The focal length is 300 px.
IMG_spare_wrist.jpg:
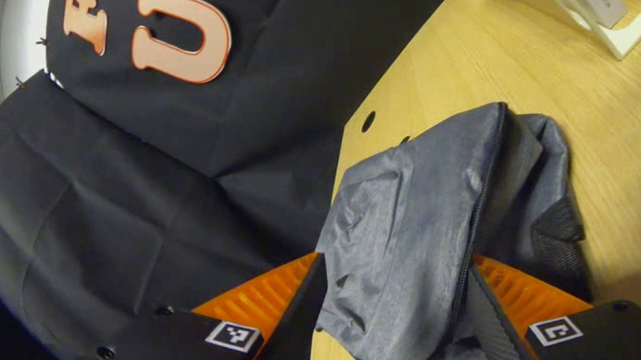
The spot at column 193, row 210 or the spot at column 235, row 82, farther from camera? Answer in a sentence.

Between the spot at column 193, row 210 and the spot at column 235, row 82, the more distant from the lens is the spot at column 193, row 210.

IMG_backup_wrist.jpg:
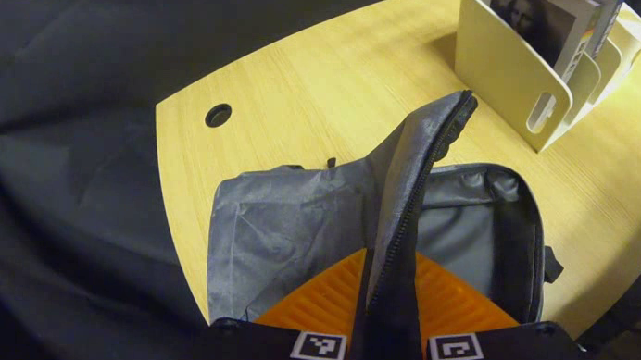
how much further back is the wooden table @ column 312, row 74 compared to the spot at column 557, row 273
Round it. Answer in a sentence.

In this image, the wooden table @ column 312, row 74 is behind the spot at column 557, row 273 by roughly 24 centimeters.

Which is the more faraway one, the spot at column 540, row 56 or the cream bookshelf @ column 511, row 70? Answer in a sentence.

Between the spot at column 540, row 56 and the cream bookshelf @ column 511, row 70, the greater distance from the camera belongs to the cream bookshelf @ column 511, row 70.

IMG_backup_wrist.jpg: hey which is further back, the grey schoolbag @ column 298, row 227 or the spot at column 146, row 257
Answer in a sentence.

Of the grey schoolbag @ column 298, row 227 and the spot at column 146, row 257, the more remote from the camera is the spot at column 146, row 257.

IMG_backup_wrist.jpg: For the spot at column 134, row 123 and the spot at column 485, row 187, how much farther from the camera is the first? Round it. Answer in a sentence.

The distance from the camera to the spot at column 134, row 123 exceeds that to the spot at column 485, row 187 by 28 centimeters.

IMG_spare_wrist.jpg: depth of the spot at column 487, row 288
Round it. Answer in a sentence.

The z-distance from the camera to the spot at column 487, row 288 is 10 centimeters.

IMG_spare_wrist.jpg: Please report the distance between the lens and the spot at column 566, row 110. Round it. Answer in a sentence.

The distance between the camera and the spot at column 566, row 110 comes out to 18 centimeters.

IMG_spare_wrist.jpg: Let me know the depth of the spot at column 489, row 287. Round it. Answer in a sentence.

Looking through the camera, the spot at column 489, row 287 is about 10 centimeters away.

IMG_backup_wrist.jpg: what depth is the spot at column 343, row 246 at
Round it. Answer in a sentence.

The depth of the spot at column 343, row 246 is 33 centimeters.

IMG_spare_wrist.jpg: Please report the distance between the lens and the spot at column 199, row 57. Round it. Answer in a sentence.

The z-distance from the camera to the spot at column 199, row 57 is 71 centimeters.

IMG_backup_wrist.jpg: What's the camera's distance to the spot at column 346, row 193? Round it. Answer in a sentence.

The spot at column 346, row 193 appears at a camera distance of 36 centimeters.

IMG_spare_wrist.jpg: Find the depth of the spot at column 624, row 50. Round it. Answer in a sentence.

The range from the camera to the spot at column 624, row 50 is 11 centimeters.

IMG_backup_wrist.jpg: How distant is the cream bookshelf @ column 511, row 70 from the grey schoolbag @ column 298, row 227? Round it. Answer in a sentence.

From the grey schoolbag @ column 298, row 227 to the cream bookshelf @ column 511, row 70 it is 36 centimeters.

